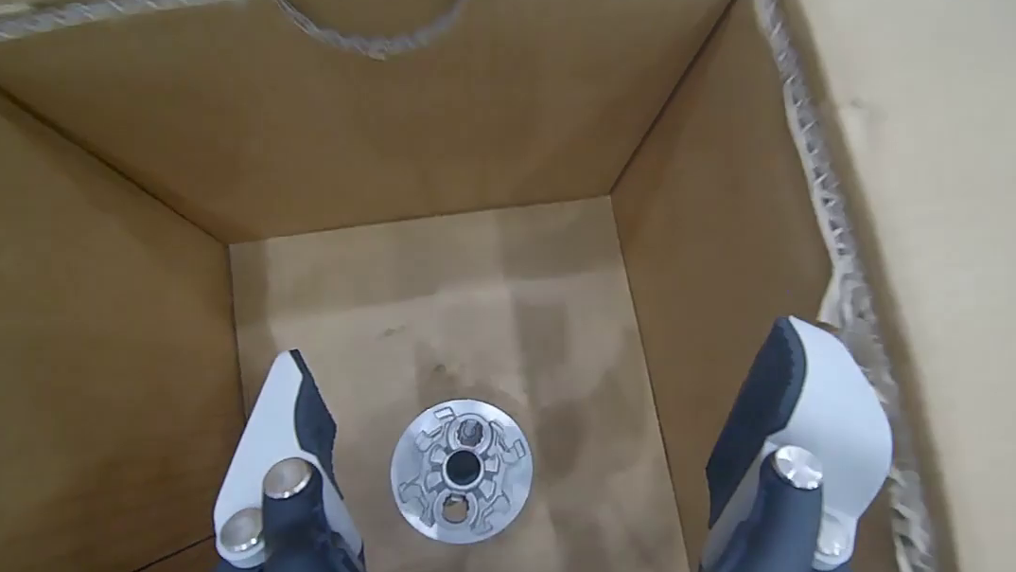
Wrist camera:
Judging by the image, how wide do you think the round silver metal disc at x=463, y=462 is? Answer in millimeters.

72 mm.

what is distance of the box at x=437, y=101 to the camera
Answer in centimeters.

16.7 cm.

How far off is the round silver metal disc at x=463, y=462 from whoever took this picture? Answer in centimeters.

23.7 cm.

